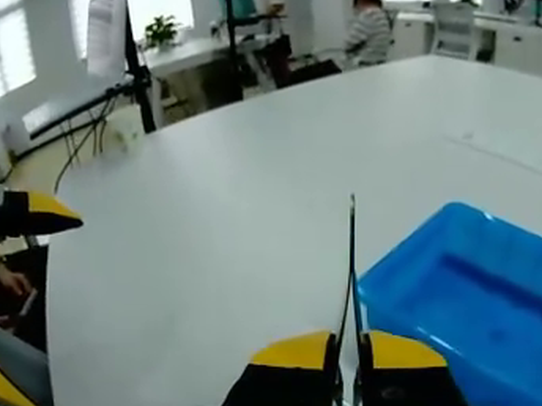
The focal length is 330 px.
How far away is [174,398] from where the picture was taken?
0.20 meters

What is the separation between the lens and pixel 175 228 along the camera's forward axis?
367 mm

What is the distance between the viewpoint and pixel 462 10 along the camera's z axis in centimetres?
208.6

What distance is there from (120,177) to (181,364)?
0.37m

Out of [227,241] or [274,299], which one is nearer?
[274,299]

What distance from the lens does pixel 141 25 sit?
3.60 meters

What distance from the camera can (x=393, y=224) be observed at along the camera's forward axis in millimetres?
306

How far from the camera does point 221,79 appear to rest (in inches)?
97.62

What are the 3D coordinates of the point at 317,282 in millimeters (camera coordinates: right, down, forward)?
(36, 66, 267)

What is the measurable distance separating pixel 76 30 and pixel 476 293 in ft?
14.92

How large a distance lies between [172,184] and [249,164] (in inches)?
4.46

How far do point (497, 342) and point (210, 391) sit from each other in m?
0.20

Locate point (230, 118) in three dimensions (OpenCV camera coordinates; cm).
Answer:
(-8.4, -16.5, 65.0)

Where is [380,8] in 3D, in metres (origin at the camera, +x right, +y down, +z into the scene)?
(0.645, -1.236, 1.767)

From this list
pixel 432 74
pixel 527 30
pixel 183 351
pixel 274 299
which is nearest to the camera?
pixel 183 351

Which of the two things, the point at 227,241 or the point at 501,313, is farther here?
the point at 227,241

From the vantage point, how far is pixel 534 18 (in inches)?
127.12

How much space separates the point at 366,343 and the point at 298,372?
0.085 ft

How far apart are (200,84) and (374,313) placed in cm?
266.7

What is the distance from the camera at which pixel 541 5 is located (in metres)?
3.04

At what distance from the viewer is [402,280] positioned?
0.714ft

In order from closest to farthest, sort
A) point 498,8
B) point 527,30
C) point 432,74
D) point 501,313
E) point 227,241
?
point 501,313
point 227,241
point 432,74
point 527,30
point 498,8

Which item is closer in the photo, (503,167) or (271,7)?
(503,167)
